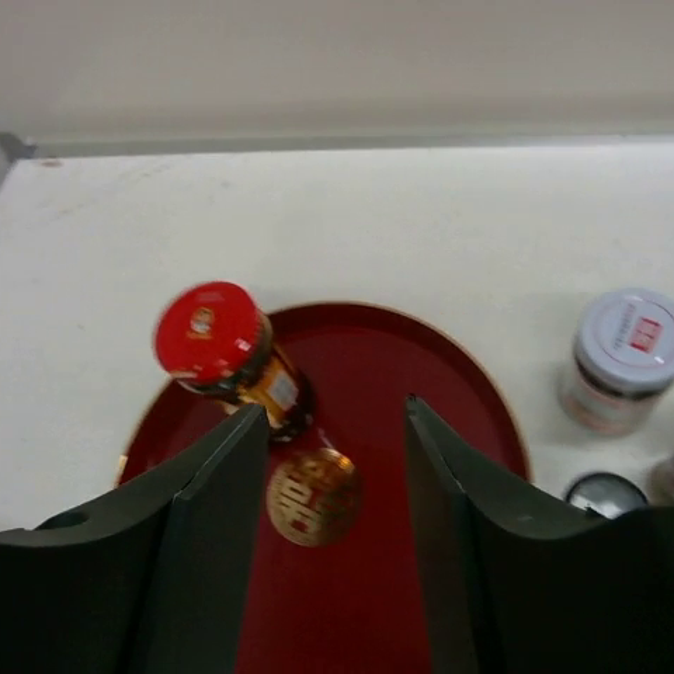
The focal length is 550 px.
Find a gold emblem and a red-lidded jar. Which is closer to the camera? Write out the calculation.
Gold emblem: pixel (312, 496), depth ~ 39.9 cm
Red-lidded jar: pixel (226, 354), depth ~ 30.8 cm
Comparison: 30.8 < 39.9
Closer to the camera: red-lidded jar
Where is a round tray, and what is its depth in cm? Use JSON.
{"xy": [462, 379], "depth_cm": 41.6}
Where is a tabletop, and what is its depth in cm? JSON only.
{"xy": [462, 225], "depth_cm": 48.9}
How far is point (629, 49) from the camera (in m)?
0.445
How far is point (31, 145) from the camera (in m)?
0.715
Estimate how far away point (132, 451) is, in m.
0.424
